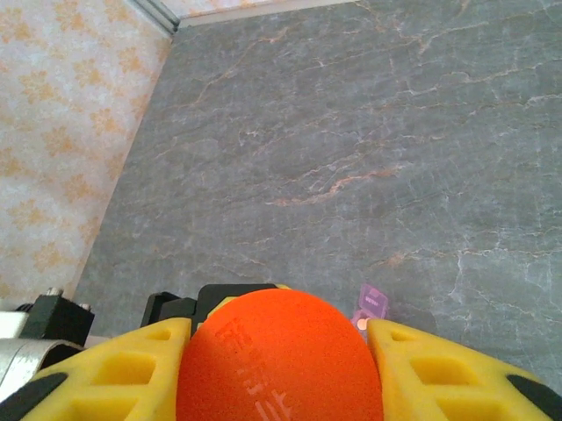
Need depth of the grey marbled tabletop seen at <351, 132> from the camera. No need to be exact. Spell it out.

Forty-three centimetres

Please report the distance between the lens and the point at <247, 31>. No need to be exact. Spell it out.

Fifty-nine centimetres

Please estimate how far the point at <297, 351> lies from the grey marbled tabletop seen at <351, 132>. No need to be exact. Spell it out.

Thirty-eight centimetres

Which one is closer to the lens, the point at <390, 127> or the point at <107, 310>, in this image?

The point at <390, 127>

How much further from the lens than the point at <226, 331> is the point at <40, 150>? No need to be exact. Spell it out.

Fifty-three centimetres

What's the depth to the point at <96, 82>? No need to be exact. Spell it out.

Sixty-six centimetres

